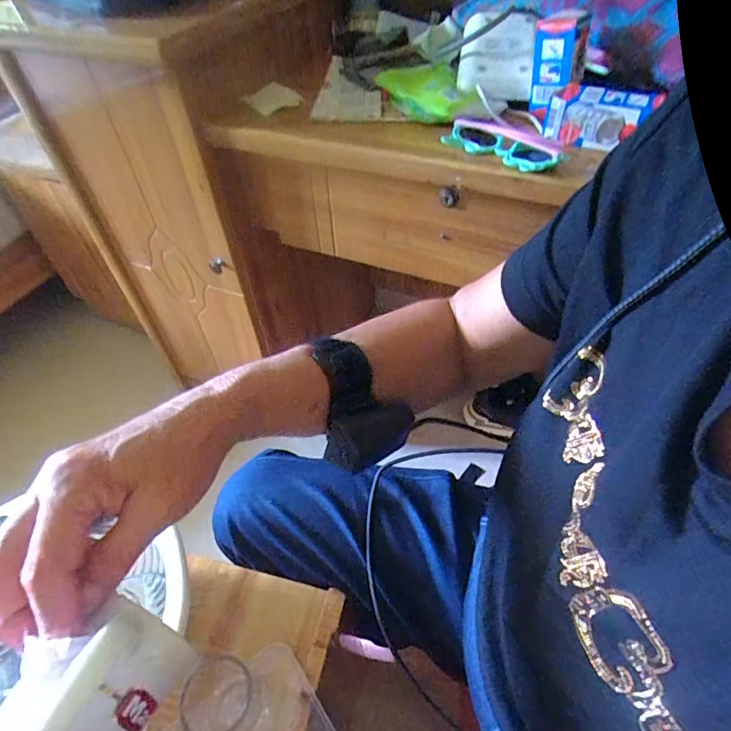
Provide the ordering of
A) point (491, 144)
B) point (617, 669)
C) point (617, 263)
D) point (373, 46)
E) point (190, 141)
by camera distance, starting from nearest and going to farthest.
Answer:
point (617, 669), point (617, 263), point (491, 144), point (190, 141), point (373, 46)

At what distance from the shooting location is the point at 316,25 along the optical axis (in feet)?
2.237

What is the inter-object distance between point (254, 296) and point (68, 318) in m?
0.816

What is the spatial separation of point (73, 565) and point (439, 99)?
537 millimetres

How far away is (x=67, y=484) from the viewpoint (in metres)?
0.211

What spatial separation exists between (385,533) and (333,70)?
2.062 feet

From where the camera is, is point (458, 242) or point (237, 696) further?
point (458, 242)

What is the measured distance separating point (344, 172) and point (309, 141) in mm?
51

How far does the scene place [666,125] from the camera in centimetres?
23.1

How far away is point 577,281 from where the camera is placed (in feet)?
0.919

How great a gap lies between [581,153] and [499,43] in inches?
7.31

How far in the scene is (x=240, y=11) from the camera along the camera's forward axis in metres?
0.551

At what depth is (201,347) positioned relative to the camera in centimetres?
90.2

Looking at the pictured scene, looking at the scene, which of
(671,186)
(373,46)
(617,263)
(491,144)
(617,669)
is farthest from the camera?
(373,46)

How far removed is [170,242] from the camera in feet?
2.355

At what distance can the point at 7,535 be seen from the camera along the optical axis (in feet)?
0.703

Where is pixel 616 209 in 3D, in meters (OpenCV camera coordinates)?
(0.140, -0.087, 0.255)

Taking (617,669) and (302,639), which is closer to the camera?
(617,669)

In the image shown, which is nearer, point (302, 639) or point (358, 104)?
point (302, 639)

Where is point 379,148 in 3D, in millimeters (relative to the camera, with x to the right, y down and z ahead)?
(15, -231, 486)

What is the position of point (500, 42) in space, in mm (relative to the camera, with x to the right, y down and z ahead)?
(159, -382, 542)

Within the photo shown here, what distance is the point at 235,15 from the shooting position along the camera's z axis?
0.555 meters

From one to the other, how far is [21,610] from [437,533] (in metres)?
0.345
